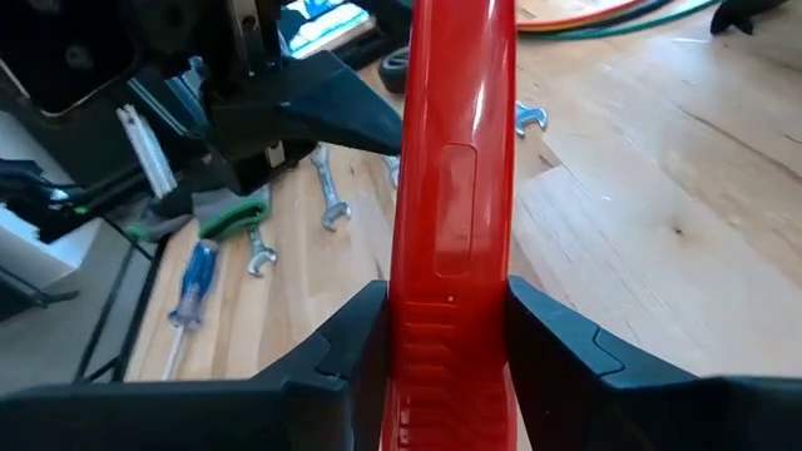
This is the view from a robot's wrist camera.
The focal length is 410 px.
[request] L/R offset to the blue-handled screwdriver from the tips?
[reply] 20.8 cm left, approximately.
[request] Gripper pointing at the silver wrench at (338, 208) with under 5 cm of offset from its axis? True or false?
[reply] false
[request] what's the forward distance to the blue-handled screwdriver from the fingertips along the gripper's axis
[reply] 24.3 cm or so.
[request] Give the depth of the silver wrench at (338, 208) relative to the camera.
[reply] About 37.0 cm from the camera.
